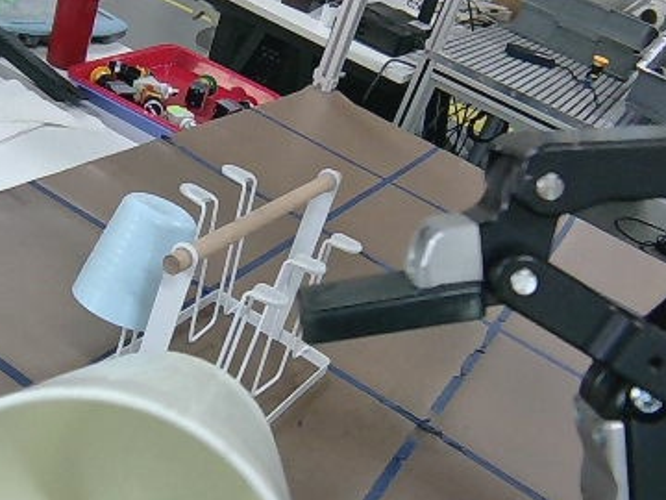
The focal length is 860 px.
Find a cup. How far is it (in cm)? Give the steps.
Position in the image: (115, 284)
Edges: (101, 318), (167, 200)
Size in pixels = sqrt((167 - 101)^2 + (318 - 200)^2) = 135 px
Actual size: about 9.7 cm
Distance from the camera = focal length * actual size / size in pixels = 860 * 9.7 / 135 = 61.8 cm
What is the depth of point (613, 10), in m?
2.246
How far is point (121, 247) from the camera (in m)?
0.603
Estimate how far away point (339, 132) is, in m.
1.321
